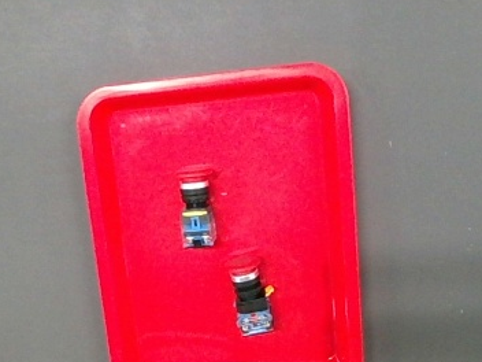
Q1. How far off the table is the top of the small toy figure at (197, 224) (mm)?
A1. 34 millimetres.

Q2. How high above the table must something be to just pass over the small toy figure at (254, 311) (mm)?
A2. 29 millimetres.

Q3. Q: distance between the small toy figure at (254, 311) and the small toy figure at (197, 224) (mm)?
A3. 106 millimetres.

